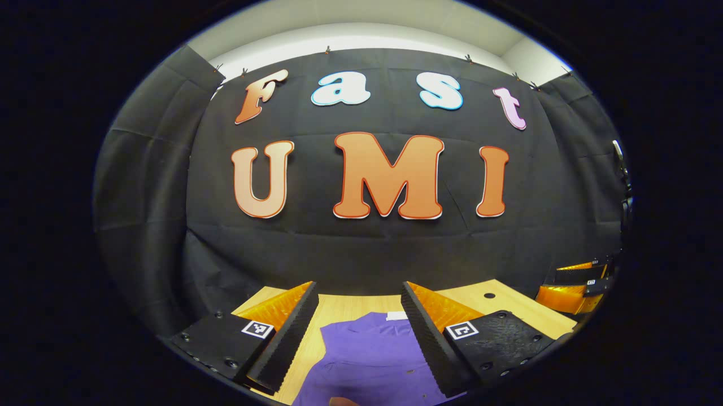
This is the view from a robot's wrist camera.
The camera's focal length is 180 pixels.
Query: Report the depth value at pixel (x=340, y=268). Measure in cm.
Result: 69.4 cm
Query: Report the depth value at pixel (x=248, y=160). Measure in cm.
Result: 63.0 cm
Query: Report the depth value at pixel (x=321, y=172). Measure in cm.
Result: 63.0 cm
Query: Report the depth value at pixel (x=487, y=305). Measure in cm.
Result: 48.3 cm
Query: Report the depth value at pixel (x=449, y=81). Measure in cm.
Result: 54.5 cm
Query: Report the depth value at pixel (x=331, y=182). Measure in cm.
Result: 63.4 cm
